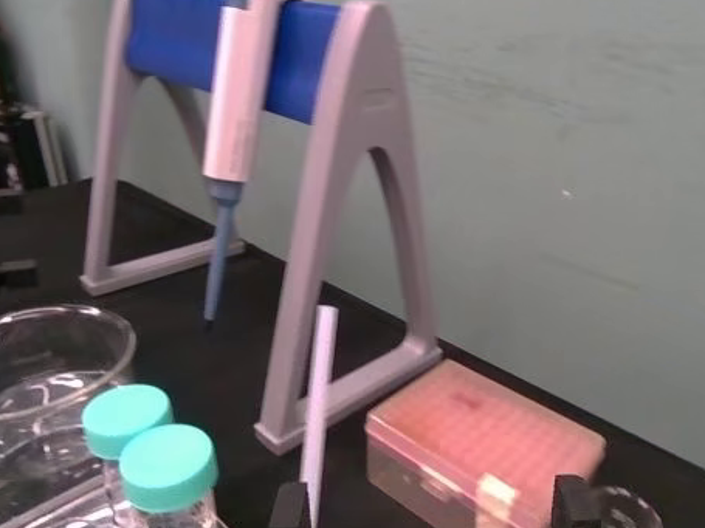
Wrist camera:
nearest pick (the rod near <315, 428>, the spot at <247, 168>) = The rod near <315, 428>.
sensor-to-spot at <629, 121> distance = 24.3 inches.
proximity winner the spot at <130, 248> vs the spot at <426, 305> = The spot at <426, 305>.
